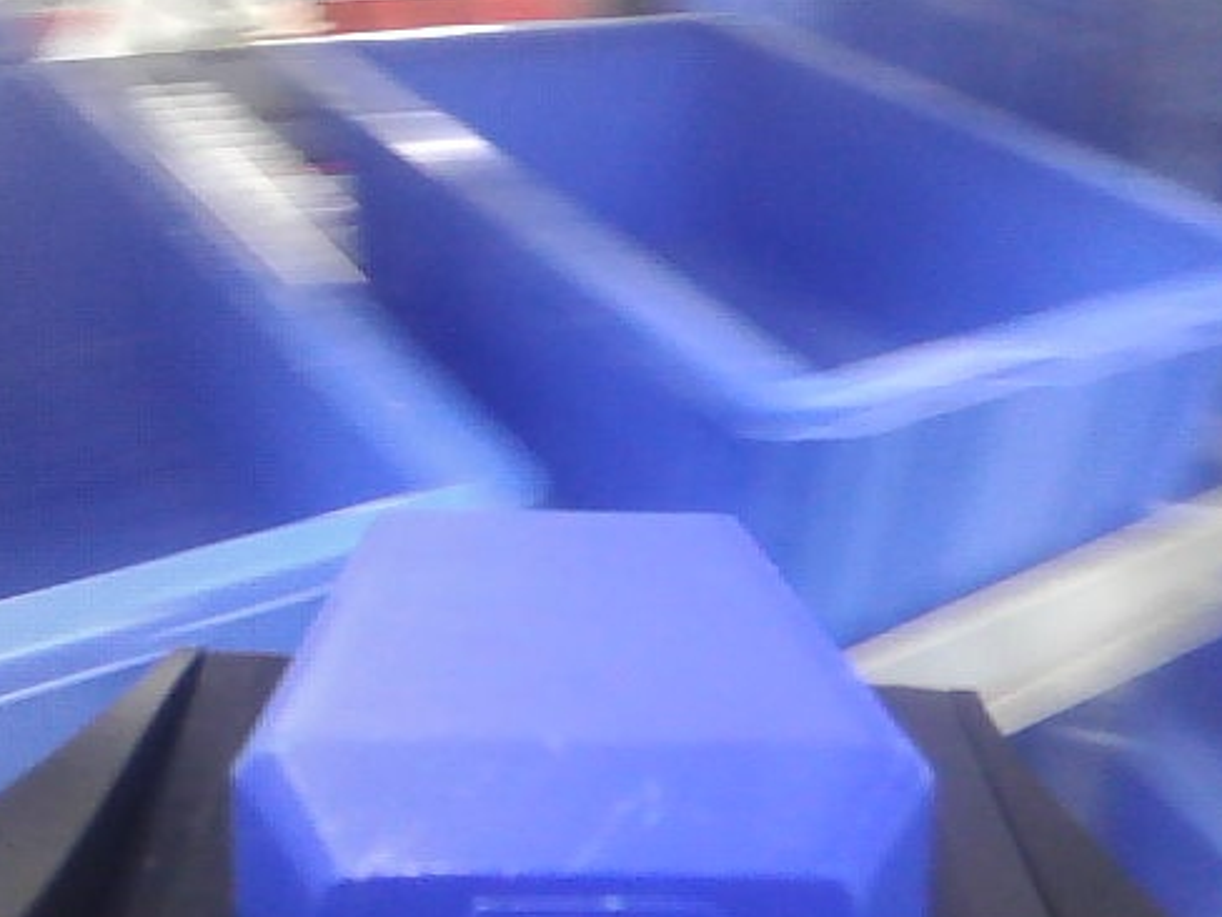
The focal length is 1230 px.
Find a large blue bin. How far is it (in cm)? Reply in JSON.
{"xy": [757, 276], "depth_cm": 92.3}
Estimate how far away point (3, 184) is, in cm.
67.3
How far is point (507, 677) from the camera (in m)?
0.09
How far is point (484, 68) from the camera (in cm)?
85.6
